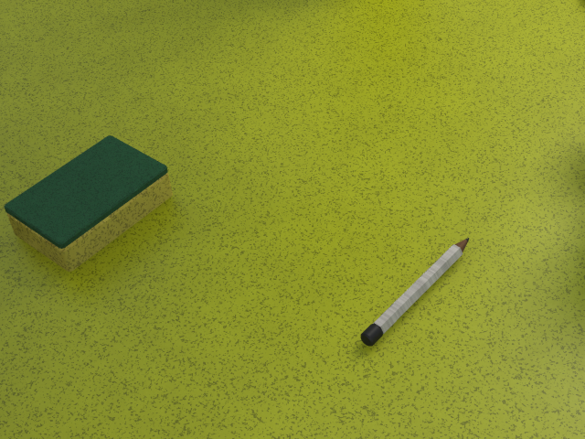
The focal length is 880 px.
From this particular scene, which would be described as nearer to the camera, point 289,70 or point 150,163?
point 150,163

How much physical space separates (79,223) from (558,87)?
0.41 m

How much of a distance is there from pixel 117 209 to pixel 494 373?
282 mm

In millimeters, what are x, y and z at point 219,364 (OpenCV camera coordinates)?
(-45, 90, 547)

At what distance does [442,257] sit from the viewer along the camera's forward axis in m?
0.59

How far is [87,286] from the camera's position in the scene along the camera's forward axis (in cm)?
60.2

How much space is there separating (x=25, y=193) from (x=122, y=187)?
0.232 feet

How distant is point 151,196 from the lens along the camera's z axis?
64.3cm

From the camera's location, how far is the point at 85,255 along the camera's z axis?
0.61 m

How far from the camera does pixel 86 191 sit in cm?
62.9

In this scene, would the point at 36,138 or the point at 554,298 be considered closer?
the point at 554,298

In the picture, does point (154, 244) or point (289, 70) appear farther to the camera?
point (289, 70)

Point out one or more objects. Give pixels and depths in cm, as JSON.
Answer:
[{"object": "sponge", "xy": [89, 202], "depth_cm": 62.0}, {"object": "pencil", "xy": [412, 294], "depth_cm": 56.6}]

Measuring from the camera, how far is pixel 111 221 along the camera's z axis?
0.62 metres

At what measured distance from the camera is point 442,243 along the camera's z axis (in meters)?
0.61

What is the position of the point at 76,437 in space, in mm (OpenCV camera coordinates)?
(-127, 128, 514)

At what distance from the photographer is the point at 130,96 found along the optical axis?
0.76 meters

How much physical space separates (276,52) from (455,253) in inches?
11.84
